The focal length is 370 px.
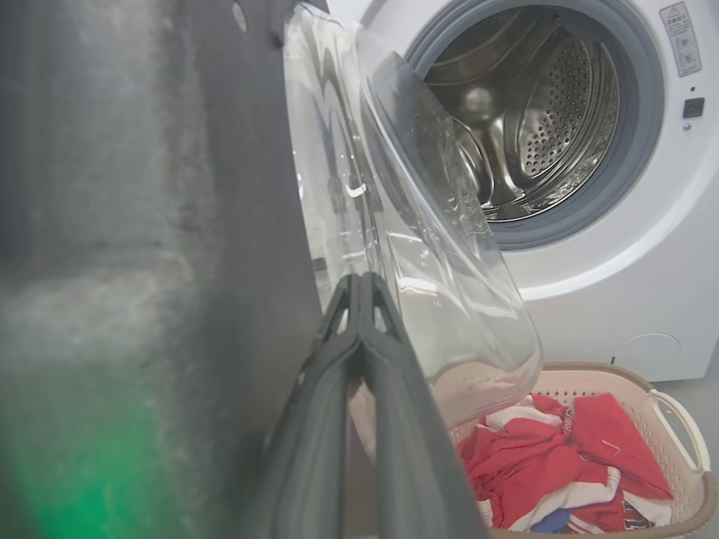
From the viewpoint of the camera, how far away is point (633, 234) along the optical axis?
0.488m

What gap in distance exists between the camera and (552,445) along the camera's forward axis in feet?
1.590

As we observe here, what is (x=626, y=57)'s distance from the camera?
392 millimetres

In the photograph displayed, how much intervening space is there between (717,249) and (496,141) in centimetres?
45.1

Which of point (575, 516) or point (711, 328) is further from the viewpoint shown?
point (711, 328)

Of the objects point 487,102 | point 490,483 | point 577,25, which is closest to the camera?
point 577,25

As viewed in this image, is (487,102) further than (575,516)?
Yes

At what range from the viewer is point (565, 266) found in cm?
52.9

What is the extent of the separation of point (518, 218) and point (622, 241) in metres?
0.146

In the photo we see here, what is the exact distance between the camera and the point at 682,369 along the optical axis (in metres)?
0.577

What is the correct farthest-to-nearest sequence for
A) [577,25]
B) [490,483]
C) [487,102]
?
[487,102], [490,483], [577,25]

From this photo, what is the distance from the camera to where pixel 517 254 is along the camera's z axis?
1.750 ft

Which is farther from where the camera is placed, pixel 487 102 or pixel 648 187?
pixel 487 102

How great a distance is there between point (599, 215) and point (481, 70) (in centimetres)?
42.1

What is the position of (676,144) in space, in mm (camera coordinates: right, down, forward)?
(399, -158, 424)

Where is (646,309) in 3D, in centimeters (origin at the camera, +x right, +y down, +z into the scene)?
(43.5, 6.2, 52.7)

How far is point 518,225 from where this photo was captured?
1.729 ft

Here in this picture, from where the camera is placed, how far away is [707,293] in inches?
19.64

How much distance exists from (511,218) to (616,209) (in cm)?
13.9

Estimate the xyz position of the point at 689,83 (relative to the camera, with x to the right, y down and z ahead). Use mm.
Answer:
(388, -220, 389)

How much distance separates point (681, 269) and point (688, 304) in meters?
0.070

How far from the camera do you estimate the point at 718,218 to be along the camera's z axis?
44.2cm

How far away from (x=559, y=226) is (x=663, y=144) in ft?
0.522
